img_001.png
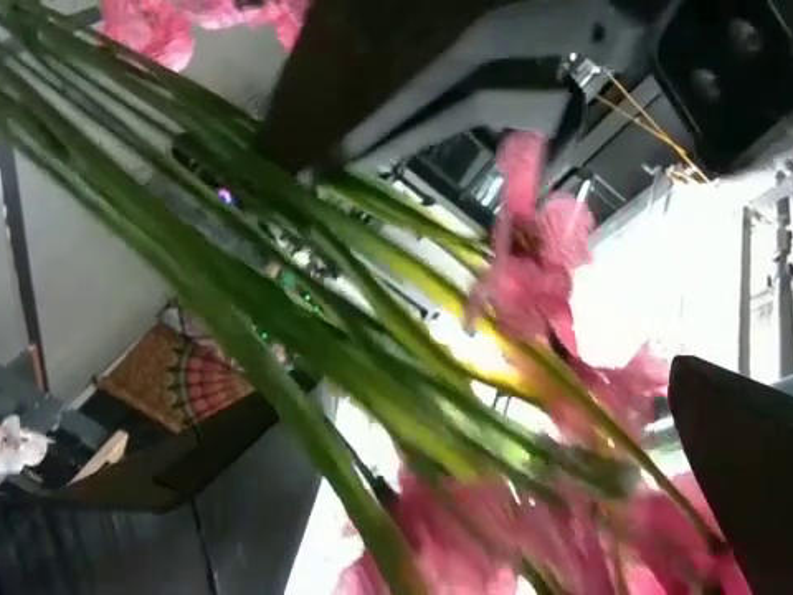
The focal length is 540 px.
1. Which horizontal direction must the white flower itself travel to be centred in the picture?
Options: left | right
right
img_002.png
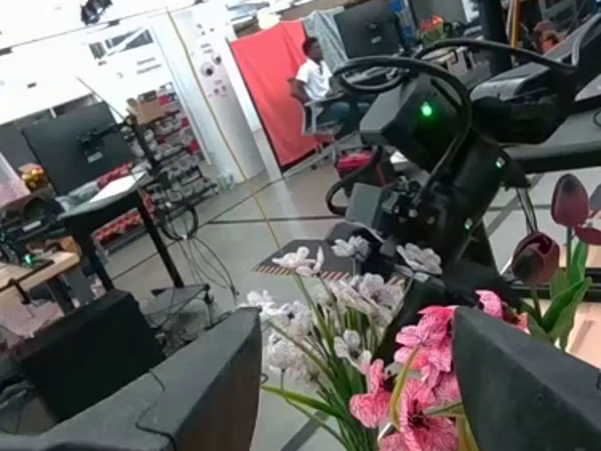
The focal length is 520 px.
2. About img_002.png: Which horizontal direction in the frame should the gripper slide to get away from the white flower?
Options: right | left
left
